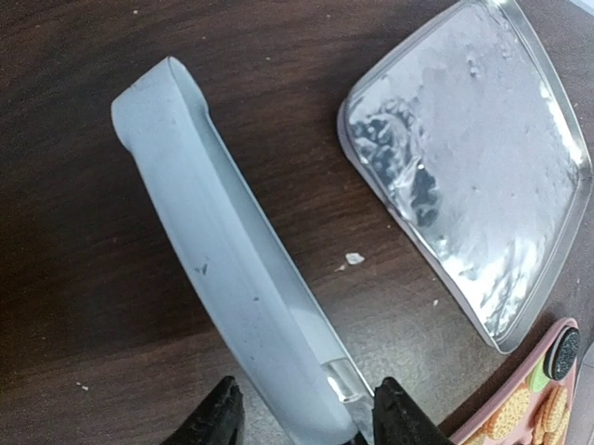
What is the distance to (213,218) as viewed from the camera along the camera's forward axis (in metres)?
0.076

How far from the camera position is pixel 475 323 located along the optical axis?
0.158 metres

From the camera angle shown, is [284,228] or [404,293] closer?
[284,228]

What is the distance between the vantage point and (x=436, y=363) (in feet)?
0.498

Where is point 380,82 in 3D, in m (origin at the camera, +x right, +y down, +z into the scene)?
(0.033, -0.065, 0.123)

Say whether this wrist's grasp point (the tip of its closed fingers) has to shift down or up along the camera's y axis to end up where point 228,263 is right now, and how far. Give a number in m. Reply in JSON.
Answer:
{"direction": "up", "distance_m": 0.045}

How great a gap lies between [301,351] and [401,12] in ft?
0.531

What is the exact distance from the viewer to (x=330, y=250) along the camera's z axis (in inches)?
4.92

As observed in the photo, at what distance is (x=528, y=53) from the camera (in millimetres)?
163

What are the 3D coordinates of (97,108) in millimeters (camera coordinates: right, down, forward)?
(-76, -46, 91)

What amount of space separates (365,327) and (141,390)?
10.0 centimetres

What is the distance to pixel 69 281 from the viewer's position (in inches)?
3.63

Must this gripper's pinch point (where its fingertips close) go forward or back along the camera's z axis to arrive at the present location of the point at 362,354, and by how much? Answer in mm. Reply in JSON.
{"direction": "forward", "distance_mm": 41}

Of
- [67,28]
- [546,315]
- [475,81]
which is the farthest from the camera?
[546,315]

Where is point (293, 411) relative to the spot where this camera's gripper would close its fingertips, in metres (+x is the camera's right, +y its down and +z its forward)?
(-0.004, -0.004, -0.017)

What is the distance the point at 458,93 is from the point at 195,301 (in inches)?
6.27

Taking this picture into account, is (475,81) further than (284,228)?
Yes

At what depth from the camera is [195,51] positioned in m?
0.101

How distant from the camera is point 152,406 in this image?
4.14 inches

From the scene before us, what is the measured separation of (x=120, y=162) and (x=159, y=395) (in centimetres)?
9.2

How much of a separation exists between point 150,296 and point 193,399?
1.85 inches

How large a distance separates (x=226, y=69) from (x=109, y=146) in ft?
0.172

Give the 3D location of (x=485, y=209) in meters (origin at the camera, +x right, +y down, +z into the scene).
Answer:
(0.099, -0.012, 0.151)

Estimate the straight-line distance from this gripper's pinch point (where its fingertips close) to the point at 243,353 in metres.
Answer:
0.031

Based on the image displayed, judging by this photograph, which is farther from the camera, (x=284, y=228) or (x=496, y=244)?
(x=496, y=244)

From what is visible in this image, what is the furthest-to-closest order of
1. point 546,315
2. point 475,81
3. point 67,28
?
point 546,315, point 475,81, point 67,28

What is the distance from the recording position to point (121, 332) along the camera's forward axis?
100 mm
